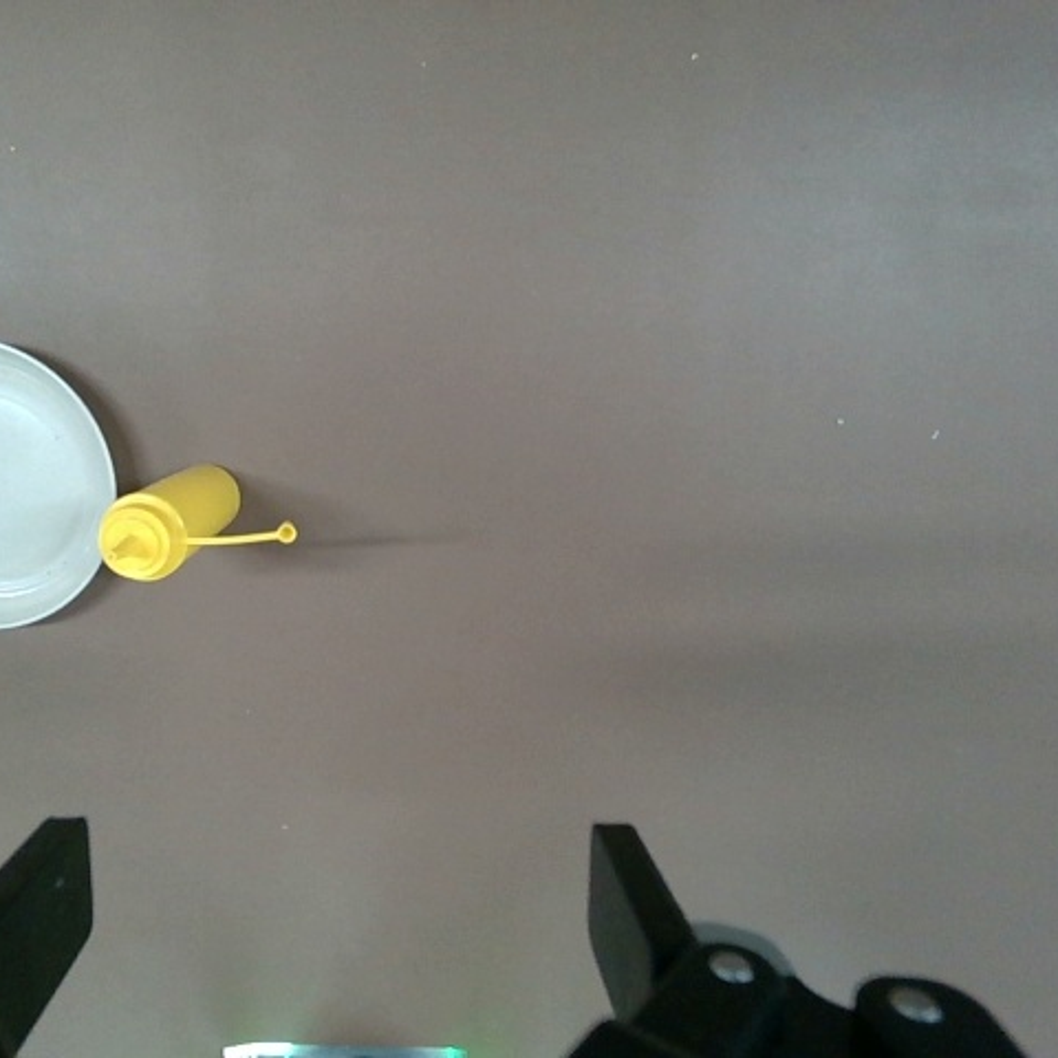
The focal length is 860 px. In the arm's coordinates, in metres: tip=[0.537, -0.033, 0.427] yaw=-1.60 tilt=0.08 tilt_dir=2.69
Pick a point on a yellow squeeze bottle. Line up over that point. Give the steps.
Yellow squeeze bottle: pixel (162, 523)
Going straight down, the gripper lands at: (402, 502)
Error right in the image ≈ -0.120 m
Error up in the image ≈ 0.012 m (as if seen from straight overhead; perspective puts the point's pixel below the landing spot)
Image right, in the arm's axes = (cos(yaw), sin(yaw)) = (cos(-1.60), sin(-1.60)) = (-0.029, -1.000)
Image up, in the arm's axes = (-sin(yaw), cos(yaw)) = (1.000, -0.029)
Move = error right × image right + error up × image up = -0.120 × (-0.029, -1.000) + 0.012 × (1.000, -0.029) = (0.015, 0.120) m
Goal = tip + move = (0.537, -0.033) + (0.015, 0.120) = (0.552, 0.087) m
Length of the move = √(0.015² + 0.120²) = 0.121 m
Lined up already (within 0.02 m)? 0.121 ≥ 0.02, so no
